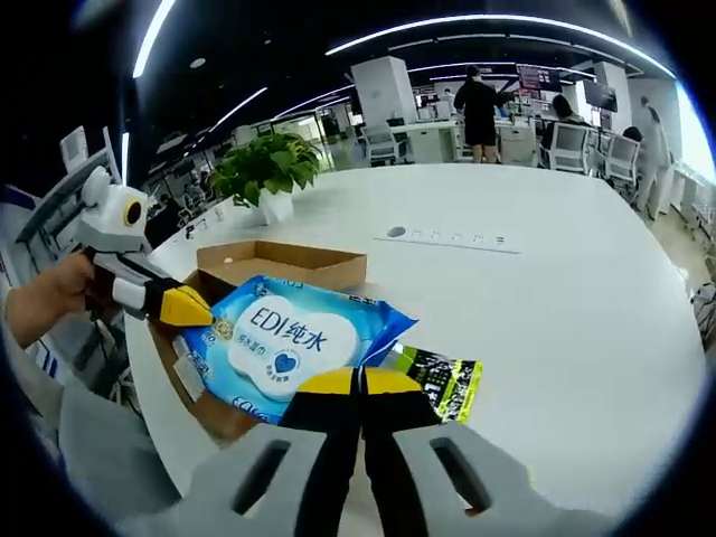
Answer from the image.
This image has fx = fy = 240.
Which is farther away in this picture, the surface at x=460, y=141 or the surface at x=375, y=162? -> The surface at x=375, y=162 is farther.
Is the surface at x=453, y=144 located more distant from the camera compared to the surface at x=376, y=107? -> Nope.
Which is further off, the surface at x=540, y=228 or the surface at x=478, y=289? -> Probably the surface at x=540, y=228.
